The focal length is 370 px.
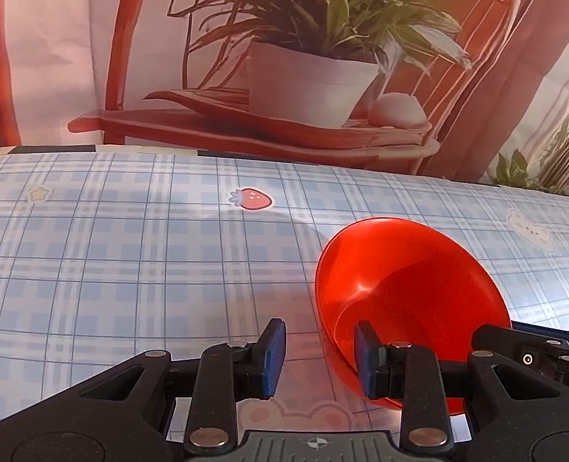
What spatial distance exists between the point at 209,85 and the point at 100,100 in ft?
0.361

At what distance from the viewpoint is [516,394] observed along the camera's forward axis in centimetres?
7.0

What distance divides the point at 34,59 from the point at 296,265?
298 millimetres

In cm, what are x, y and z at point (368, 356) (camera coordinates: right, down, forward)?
(2.4, 3.7, 10.3)

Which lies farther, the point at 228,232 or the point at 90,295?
the point at 228,232

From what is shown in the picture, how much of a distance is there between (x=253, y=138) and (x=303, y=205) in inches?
5.95

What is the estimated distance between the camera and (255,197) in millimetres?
258

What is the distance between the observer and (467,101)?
1.300ft

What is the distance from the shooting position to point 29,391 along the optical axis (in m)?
0.135

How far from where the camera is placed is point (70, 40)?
0.849 feet

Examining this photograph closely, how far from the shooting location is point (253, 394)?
3.60 inches

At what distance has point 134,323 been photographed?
175mm

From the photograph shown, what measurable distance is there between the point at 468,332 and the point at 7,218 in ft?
0.950

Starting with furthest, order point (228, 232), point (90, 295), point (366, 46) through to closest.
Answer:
1. point (366, 46)
2. point (228, 232)
3. point (90, 295)

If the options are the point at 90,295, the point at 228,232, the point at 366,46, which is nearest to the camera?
the point at 90,295

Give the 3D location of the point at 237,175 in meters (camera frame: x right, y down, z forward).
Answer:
(-0.035, -0.041, 0.272)

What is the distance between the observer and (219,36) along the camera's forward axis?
11.45 inches

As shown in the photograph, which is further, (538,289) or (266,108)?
(266,108)

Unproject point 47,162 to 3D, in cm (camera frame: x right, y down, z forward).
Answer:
(-18.2, -5.2, 24.1)

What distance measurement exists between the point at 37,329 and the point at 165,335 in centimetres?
7.1

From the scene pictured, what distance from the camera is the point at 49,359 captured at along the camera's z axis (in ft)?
0.489

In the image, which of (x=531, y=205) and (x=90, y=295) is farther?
(x=531, y=205)

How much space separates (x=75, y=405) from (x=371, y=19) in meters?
0.349
